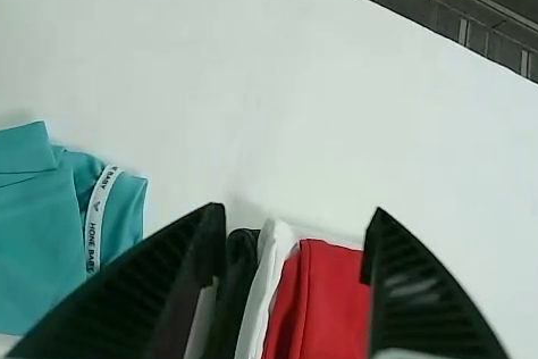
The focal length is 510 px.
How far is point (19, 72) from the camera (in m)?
0.323
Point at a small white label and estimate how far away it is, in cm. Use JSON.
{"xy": [95, 210], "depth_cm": 29.5}
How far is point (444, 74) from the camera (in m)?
0.442
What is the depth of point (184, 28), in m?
0.369
